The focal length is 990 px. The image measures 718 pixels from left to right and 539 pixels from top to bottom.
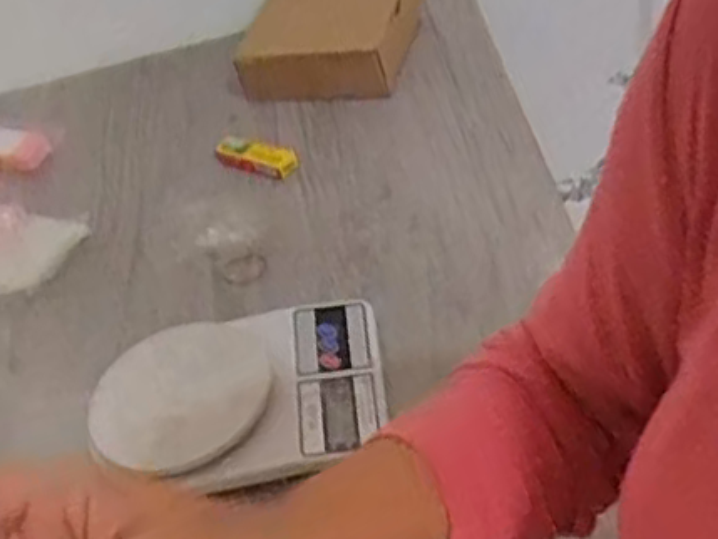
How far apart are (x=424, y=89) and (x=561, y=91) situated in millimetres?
375

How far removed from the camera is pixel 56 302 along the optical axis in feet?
2.93

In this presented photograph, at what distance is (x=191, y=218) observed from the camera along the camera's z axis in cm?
93.1

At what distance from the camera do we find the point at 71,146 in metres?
1.06

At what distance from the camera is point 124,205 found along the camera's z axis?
3.331 ft

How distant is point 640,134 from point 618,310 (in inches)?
3.00

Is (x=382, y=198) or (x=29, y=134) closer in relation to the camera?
(x=382, y=198)

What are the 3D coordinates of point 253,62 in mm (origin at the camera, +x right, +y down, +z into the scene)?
(-110, -216, 1035)

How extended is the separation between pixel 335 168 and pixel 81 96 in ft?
1.15

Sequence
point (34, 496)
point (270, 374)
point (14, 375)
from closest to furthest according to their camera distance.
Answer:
point (34, 496)
point (270, 374)
point (14, 375)

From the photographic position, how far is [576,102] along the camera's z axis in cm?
144.1

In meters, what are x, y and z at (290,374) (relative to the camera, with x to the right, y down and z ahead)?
(-0.052, 0.079, 0.747)

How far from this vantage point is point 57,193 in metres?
1.02

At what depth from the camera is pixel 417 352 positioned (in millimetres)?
778

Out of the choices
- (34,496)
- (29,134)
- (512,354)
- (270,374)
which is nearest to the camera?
(34,496)

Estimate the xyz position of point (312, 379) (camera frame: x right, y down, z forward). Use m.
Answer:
(-0.035, 0.082, 0.742)

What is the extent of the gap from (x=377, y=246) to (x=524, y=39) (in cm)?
58.3

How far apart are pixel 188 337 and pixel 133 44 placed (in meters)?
0.50

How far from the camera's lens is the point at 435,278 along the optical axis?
839mm

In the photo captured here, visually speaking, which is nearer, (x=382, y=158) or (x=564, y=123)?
(x=382, y=158)

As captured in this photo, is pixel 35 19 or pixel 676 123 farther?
pixel 35 19

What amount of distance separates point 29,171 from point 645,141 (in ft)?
2.74

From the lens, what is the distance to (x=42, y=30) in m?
1.12
